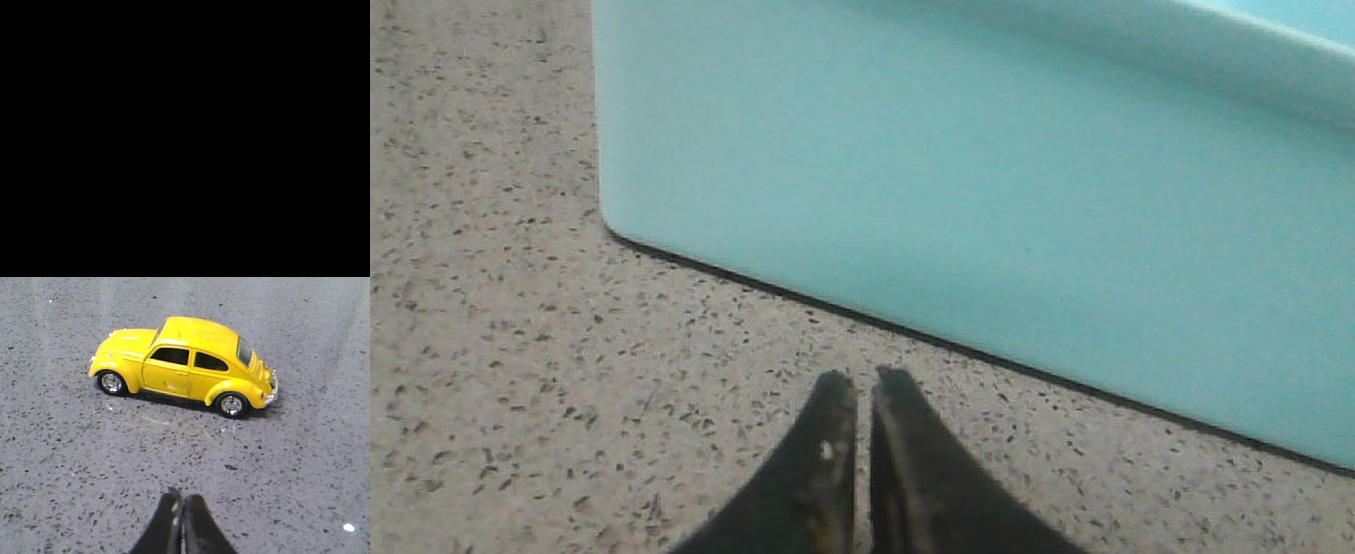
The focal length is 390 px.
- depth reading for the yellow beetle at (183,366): 21 cm
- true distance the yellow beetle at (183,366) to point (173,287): 19 cm
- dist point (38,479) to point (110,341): 9 cm
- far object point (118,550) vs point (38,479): Point (38,479)
